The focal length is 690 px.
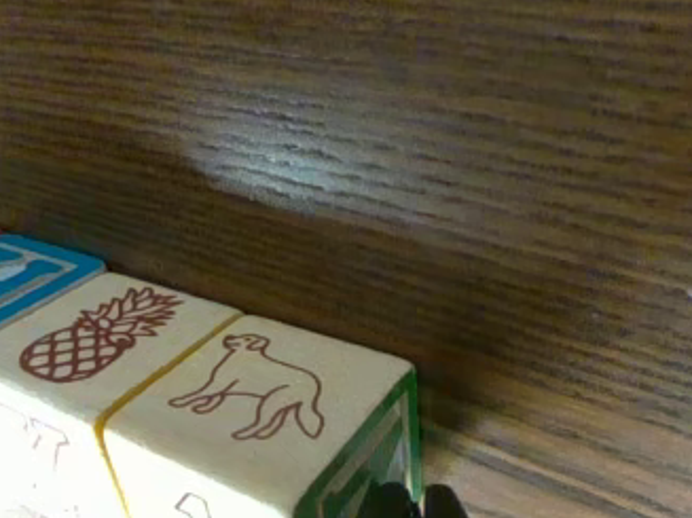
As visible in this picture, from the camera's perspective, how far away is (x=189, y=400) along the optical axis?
0.091 m

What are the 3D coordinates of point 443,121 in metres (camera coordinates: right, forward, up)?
(0.011, 0.077, 0.015)

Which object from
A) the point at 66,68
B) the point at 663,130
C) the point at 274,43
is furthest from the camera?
the point at 66,68

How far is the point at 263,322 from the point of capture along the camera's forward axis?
0.352 ft

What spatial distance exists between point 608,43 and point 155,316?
0.077m

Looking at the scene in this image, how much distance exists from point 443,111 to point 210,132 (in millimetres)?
36

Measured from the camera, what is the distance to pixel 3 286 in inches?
4.69

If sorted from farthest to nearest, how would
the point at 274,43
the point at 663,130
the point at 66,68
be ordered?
the point at 66,68, the point at 274,43, the point at 663,130

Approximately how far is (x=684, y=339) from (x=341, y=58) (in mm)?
50

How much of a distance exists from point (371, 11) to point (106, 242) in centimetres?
6.9

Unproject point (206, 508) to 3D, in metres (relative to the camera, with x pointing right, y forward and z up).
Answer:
(-0.016, 0.083, -0.030)

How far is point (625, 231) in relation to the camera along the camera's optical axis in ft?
0.230

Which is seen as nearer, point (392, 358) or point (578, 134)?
point (578, 134)

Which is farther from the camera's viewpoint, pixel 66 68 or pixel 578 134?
pixel 66 68

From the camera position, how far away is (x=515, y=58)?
0.069 meters

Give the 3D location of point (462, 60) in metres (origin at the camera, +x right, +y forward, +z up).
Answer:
(0.012, 0.072, 0.021)

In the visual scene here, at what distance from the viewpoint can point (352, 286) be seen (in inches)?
3.77

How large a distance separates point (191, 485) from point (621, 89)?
65 millimetres

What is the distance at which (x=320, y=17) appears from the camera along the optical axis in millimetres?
80

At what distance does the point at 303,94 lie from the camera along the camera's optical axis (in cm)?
8.6

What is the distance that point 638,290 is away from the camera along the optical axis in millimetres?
73

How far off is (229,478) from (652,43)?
2.52 inches
